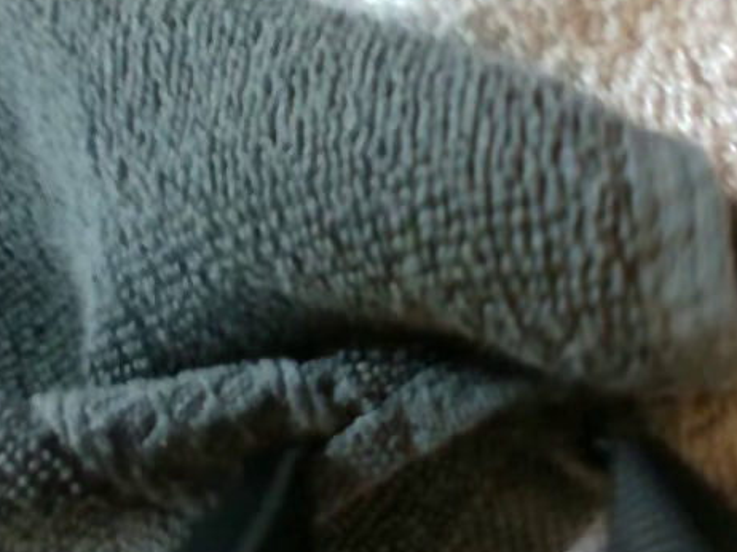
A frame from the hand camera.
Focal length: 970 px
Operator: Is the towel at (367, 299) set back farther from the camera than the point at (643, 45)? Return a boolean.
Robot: False
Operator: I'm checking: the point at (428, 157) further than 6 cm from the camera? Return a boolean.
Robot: True
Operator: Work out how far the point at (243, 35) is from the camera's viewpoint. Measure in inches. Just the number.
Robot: 4.7
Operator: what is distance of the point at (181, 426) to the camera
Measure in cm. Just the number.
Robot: 11.9
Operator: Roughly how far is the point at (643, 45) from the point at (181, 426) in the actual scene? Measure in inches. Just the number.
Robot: 3.4
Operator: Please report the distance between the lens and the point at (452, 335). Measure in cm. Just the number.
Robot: 11.7
